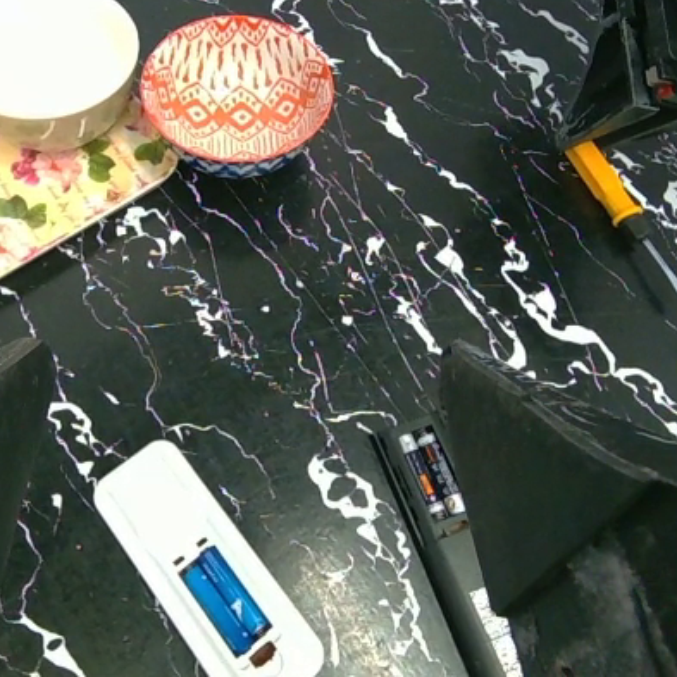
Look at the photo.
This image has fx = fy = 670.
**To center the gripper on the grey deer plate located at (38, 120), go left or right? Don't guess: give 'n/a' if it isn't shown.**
n/a

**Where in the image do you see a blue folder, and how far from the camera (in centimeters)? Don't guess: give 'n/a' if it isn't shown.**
n/a

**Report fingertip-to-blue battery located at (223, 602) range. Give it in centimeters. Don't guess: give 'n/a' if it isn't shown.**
21

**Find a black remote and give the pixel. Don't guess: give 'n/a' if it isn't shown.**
(441, 531)

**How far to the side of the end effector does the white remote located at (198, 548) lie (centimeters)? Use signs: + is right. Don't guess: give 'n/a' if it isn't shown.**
-2

